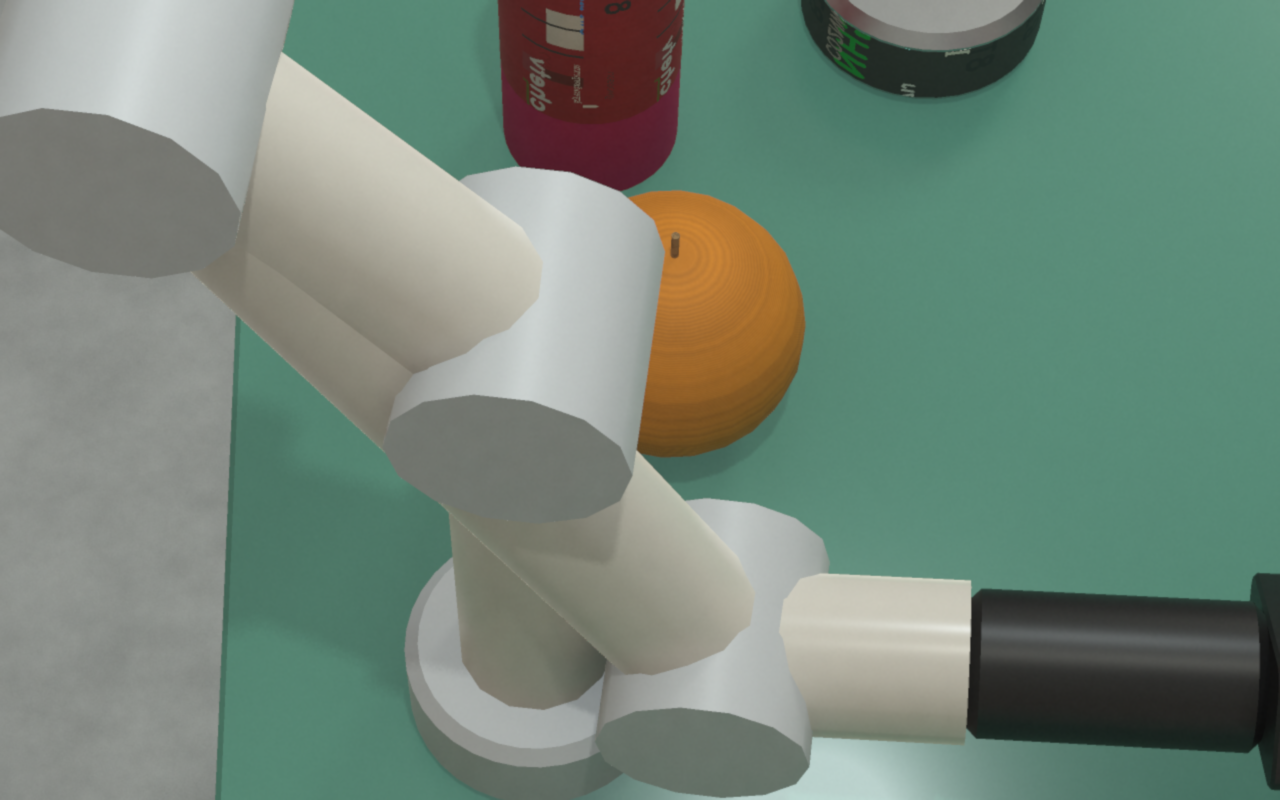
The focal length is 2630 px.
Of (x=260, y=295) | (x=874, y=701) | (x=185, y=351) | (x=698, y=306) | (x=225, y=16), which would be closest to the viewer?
(x=225, y=16)

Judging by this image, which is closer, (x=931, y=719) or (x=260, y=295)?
(x=260, y=295)

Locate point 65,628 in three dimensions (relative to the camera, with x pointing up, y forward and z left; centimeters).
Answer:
(-13.5, 155.6, 34.0)

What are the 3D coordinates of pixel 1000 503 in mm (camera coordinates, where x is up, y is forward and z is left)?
(-33, 831, -114)

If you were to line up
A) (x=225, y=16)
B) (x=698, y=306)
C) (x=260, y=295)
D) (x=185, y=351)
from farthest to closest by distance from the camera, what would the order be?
(x=185, y=351) > (x=698, y=306) > (x=260, y=295) > (x=225, y=16)

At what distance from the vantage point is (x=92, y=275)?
1685mm

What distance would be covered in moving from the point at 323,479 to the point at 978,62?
265 mm

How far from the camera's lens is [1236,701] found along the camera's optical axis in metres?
0.698

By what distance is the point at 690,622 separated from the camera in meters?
0.689

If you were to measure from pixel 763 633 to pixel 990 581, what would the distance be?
0.133m

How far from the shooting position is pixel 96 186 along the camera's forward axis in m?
0.536

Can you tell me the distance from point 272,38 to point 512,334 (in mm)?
89

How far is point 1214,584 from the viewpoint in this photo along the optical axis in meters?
0.818

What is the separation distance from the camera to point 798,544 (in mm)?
726

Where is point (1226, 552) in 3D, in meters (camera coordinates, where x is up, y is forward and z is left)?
(-0.048, 0.823, -0.184)

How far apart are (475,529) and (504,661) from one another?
85 millimetres

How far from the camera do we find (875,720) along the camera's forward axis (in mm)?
712

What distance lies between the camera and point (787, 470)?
836 mm

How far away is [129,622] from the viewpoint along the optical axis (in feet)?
5.114

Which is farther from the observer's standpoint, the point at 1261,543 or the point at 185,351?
the point at 185,351

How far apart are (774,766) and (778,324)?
143 mm

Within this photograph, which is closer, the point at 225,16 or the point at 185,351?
the point at 225,16

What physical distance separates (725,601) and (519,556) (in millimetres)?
66
